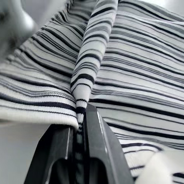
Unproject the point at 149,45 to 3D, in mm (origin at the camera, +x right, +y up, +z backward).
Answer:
(60, 49, -134)

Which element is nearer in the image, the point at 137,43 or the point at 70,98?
the point at 70,98

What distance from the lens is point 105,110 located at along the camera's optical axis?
0.324ft

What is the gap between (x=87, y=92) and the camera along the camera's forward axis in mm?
78

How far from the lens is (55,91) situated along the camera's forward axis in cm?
7.0

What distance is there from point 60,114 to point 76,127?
11 mm

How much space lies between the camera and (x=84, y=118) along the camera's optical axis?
0.07 metres

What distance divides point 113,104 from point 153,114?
0.04m

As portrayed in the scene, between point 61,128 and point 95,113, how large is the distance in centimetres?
2.3

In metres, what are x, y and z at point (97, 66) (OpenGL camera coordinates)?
(0.004, 0.019, -0.090)

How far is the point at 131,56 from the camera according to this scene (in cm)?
12.4

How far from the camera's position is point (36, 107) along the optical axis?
60 mm

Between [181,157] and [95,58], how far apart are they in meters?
0.11

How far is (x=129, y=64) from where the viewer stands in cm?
11.8

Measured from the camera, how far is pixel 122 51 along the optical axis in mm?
122

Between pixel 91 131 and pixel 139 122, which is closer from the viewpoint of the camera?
pixel 91 131
